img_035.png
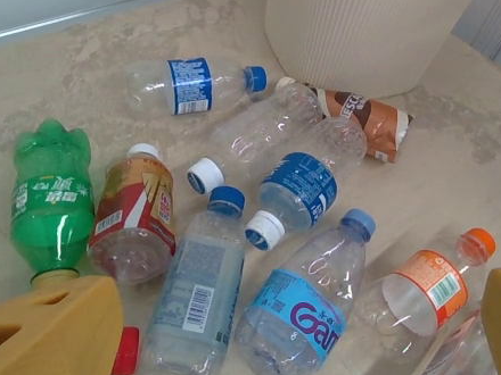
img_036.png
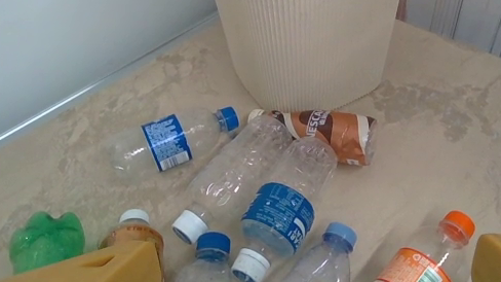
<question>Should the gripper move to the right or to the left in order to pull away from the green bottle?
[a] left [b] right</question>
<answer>b</answer>
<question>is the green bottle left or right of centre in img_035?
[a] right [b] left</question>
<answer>b</answer>
